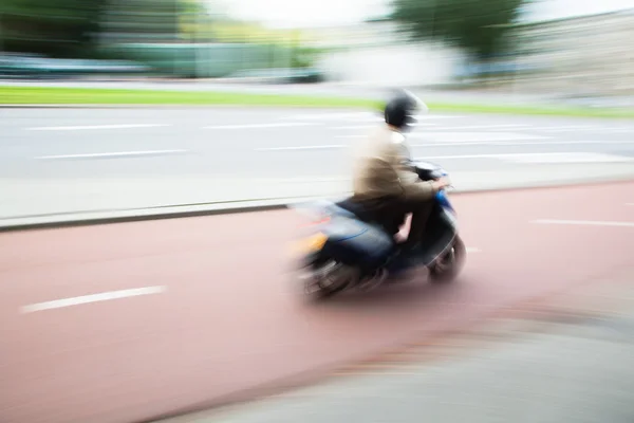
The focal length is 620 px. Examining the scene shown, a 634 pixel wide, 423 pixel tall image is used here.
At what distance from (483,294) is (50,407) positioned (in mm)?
3286

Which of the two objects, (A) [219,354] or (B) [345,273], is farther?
(B) [345,273]

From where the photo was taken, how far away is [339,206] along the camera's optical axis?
4.57 meters

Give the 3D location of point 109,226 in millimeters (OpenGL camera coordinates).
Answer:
(-2218, -164, -6582)

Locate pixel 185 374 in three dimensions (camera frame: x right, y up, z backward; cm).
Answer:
(-75, -93, -350)

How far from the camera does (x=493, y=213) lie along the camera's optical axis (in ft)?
25.9

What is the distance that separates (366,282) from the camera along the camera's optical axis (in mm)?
4734

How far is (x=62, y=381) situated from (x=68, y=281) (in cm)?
180

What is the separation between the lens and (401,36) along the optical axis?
1754 inches

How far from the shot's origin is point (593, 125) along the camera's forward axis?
21.8m

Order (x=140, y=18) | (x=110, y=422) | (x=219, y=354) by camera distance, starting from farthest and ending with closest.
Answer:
(x=140, y=18) → (x=219, y=354) → (x=110, y=422)

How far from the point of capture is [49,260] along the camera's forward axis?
18.1 ft

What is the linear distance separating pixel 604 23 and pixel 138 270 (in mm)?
37879

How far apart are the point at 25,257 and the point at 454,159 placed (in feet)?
28.2

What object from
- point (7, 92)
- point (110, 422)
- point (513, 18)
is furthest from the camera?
point (513, 18)

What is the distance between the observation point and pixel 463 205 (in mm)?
8258

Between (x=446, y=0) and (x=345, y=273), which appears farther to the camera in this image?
(x=446, y=0)

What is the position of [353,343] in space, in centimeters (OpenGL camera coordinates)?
(24, -86, -401)

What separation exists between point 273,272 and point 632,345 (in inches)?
112

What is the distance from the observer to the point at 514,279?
5.35m

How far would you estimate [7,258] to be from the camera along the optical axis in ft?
18.2

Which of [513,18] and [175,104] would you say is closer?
[175,104]

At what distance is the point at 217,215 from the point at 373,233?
10.5ft
